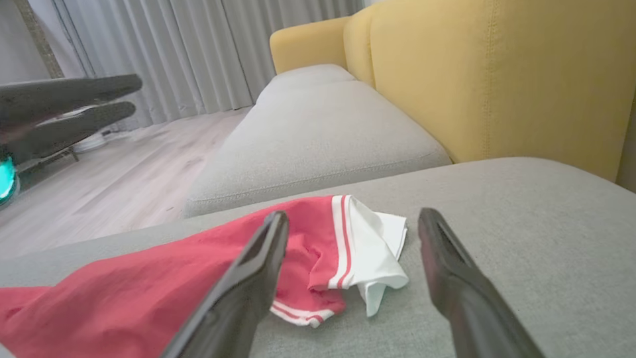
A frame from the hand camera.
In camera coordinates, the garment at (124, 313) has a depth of 23.5 cm.
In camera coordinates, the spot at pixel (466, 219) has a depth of 32.2 cm.
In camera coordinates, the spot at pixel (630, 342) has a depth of 17.8 cm.
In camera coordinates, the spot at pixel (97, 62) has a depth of 351.7 cm.
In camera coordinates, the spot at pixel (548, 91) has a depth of 51.4 cm.
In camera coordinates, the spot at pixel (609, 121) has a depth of 53.1 cm.
